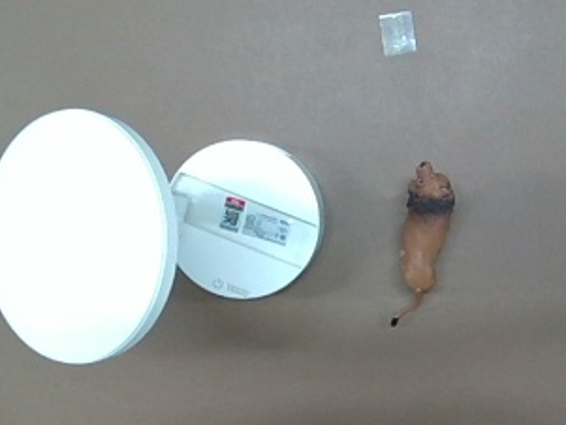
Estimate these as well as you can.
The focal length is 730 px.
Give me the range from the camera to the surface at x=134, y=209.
325 millimeters
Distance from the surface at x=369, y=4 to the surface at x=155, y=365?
329 millimeters
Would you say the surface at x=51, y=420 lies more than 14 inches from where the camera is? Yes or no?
yes
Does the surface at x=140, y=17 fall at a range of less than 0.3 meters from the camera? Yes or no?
no
